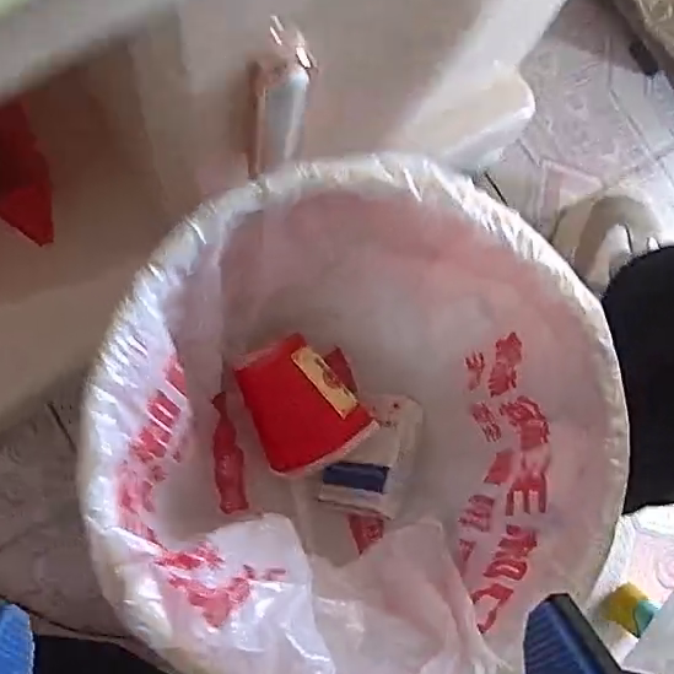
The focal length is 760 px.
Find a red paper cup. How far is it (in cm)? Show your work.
Location: (308, 418)
Endpoints: (271, 345), (330, 460)
Apparent span = √((330 - 271)² + (460 - 345)²) = 129 px
Real span ≈ 8.6 cm
Depth = focal length × real span / apparent span = 760 × 8.6 / 129 = 50.7 cm
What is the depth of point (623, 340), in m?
0.425
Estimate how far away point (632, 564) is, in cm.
57.5
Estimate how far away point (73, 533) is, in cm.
55.4
